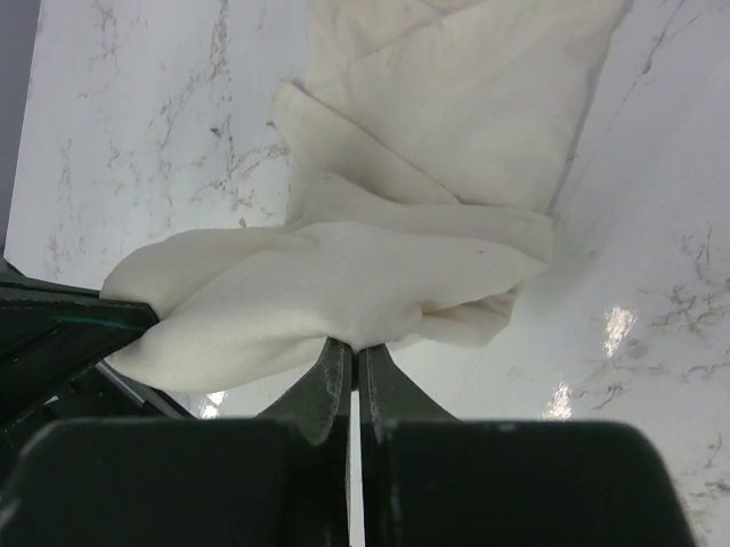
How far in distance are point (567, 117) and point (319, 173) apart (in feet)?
0.588

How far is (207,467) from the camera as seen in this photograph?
3.2cm

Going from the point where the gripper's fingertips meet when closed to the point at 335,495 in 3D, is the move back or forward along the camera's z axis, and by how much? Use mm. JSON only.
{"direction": "back", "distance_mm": 94}

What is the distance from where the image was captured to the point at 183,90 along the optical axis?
1.364 ft

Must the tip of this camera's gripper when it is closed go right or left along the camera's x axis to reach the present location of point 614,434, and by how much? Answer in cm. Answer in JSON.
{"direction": "right", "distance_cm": 2.1}

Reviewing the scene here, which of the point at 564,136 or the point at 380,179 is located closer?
the point at 564,136

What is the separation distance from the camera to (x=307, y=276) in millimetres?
152

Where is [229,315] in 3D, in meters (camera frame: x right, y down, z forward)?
(-0.050, 0.015, 0.167)

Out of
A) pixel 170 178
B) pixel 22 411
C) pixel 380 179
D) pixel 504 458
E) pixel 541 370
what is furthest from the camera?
pixel 170 178

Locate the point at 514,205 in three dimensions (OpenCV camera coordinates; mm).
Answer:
(102, -46, 300)

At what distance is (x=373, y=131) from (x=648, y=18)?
184 millimetres

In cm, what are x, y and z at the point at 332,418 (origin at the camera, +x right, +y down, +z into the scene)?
(-0.5, 2.4, 7.4)

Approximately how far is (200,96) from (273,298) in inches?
12.96

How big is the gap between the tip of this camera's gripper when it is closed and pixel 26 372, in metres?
0.152

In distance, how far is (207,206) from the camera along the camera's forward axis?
0.422 metres

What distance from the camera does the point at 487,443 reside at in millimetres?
33

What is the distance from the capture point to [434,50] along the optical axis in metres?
0.313

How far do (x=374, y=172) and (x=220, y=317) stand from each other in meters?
0.204

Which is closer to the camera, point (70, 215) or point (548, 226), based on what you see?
point (548, 226)

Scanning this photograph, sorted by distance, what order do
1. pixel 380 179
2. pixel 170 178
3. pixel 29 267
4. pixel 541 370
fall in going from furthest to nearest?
pixel 29 267, pixel 170 178, pixel 380 179, pixel 541 370

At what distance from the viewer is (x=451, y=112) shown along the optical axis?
12.37 inches

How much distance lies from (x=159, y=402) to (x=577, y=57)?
0.501m

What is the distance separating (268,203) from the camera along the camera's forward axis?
391mm

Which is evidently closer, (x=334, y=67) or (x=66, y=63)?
(x=334, y=67)

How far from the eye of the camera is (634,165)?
27.1cm

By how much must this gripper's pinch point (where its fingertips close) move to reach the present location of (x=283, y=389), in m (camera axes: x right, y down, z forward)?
(-0.072, 0.085, 0.263)

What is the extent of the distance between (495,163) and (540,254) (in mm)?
70
